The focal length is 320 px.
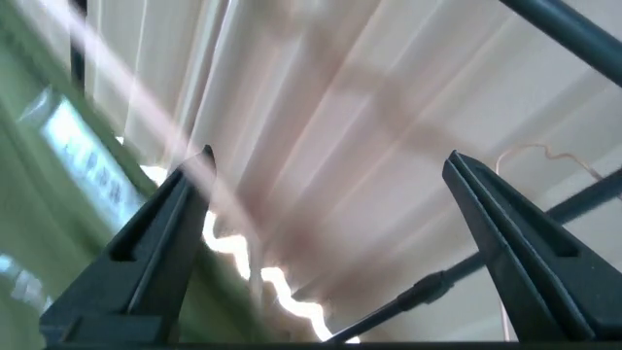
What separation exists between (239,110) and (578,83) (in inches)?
26.58

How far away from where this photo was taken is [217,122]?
85.4 cm

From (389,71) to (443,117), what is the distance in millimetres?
137

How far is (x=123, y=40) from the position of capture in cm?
83.5

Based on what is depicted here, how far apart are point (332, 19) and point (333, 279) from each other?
80.5 cm

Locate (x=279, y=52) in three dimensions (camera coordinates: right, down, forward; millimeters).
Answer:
(-66, -269, 675)

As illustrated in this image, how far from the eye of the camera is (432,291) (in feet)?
1.371

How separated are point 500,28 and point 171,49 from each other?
2.266 ft

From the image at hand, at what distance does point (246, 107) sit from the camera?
785 mm

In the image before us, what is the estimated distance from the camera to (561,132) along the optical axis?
0.534 m

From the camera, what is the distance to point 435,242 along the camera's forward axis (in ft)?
2.614

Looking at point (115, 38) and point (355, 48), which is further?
point (115, 38)

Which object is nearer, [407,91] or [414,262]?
[407,91]

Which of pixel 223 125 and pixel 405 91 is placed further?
pixel 223 125

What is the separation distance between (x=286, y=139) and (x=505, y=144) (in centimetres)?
48.2

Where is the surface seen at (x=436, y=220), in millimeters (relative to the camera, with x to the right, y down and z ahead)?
(305, 105, 753)

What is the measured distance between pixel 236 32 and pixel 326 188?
43.2 centimetres

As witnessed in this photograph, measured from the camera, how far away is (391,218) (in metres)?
0.810

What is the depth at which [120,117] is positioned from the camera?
3.413ft

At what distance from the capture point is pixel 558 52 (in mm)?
467

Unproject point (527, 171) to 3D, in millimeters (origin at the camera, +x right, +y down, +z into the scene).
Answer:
(421, -10, 603)
